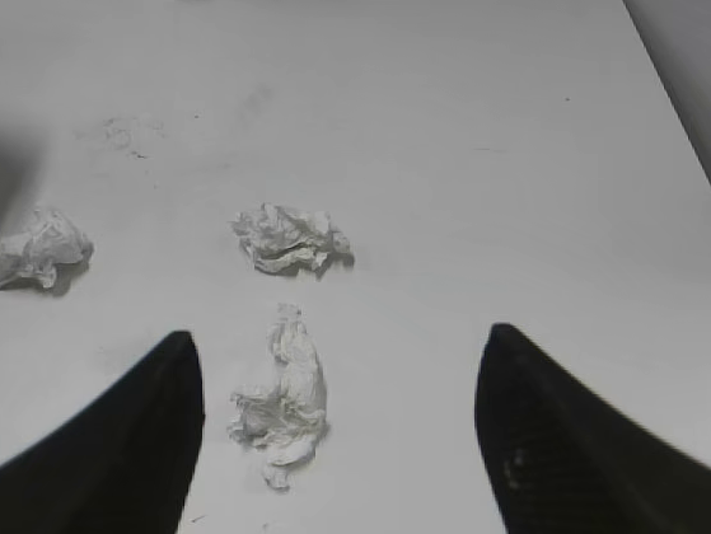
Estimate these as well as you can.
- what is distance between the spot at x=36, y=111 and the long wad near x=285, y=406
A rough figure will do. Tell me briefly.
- The 3D distance between the spot at x=36, y=111 and the long wad near x=285, y=406 comes to 29 centimetres.
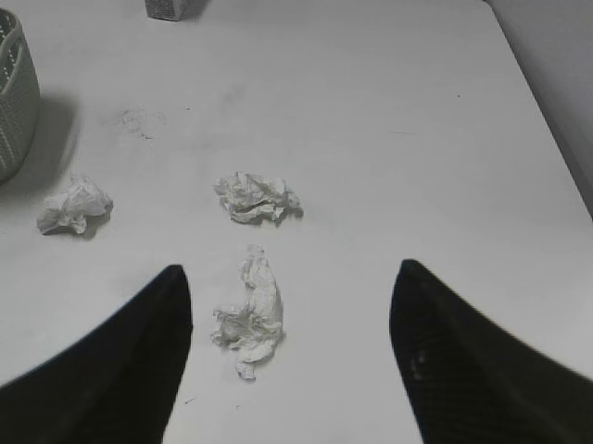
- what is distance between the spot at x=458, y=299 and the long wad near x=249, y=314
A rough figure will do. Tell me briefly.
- The 3D distance between the spot at x=458, y=299 and the long wad near x=249, y=314 comes to 22 centimetres.
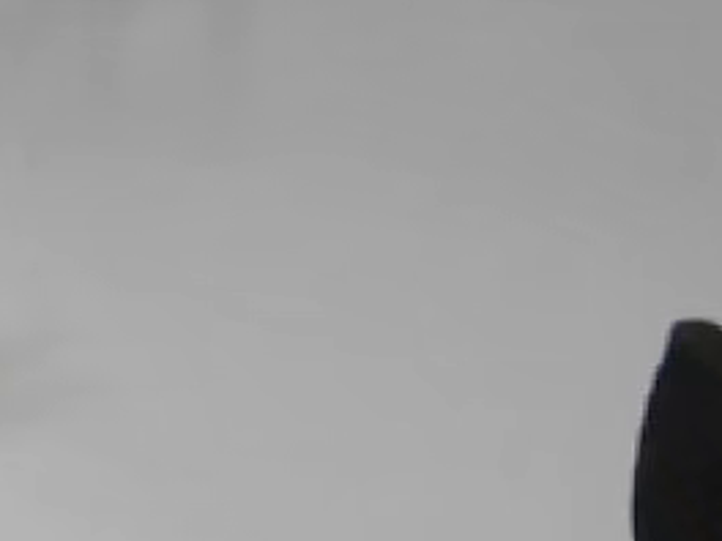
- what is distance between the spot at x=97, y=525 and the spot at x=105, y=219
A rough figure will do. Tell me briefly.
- The 3D distance between the spot at x=97, y=525 and the spot at x=105, y=219 comes to 9 centimetres.
